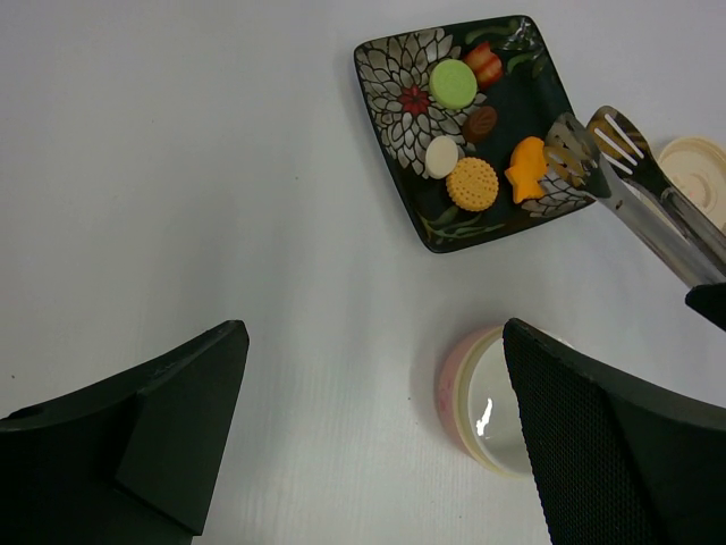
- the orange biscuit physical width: 1.8 inches
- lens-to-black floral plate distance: 15.0 inches
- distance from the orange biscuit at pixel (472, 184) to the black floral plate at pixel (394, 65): 4.8 inches
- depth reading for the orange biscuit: 14.9 inches
